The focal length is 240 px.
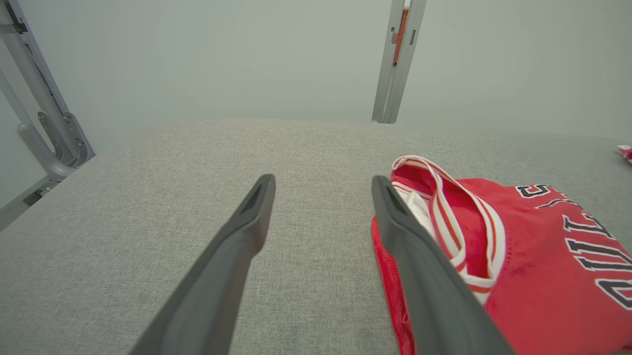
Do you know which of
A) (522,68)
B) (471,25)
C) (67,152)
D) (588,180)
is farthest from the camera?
(67,152)

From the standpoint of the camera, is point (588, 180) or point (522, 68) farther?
point (522, 68)

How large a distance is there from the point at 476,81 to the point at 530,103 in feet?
0.66

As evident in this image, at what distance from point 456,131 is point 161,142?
0.49m

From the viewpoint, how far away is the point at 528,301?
0.15m

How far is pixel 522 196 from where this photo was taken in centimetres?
23.0

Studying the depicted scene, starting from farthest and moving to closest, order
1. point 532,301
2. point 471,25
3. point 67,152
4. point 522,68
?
1. point 67,152
2. point 522,68
3. point 471,25
4. point 532,301

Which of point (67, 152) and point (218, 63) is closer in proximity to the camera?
point (218, 63)

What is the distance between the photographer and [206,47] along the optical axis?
63.7cm

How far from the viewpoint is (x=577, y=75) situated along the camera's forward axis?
65.8cm

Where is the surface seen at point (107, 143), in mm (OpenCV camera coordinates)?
(-728, -86, 795)

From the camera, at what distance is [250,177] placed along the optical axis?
0.28 metres

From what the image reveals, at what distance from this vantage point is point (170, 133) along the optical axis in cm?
38.0

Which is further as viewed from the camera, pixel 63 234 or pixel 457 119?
pixel 457 119

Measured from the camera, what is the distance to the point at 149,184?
273mm

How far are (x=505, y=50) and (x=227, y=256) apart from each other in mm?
838

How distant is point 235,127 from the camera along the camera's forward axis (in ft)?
1.32

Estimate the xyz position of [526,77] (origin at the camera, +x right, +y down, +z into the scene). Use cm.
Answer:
(58.7, -26.0, 66.4)

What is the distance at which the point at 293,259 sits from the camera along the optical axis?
0.662 feet

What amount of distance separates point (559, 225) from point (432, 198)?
10.2 centimetres

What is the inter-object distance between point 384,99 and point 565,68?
1.667ft

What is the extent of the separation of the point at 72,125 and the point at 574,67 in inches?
60.69

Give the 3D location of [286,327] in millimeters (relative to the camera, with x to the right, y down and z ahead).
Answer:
(-23, 109, 163)
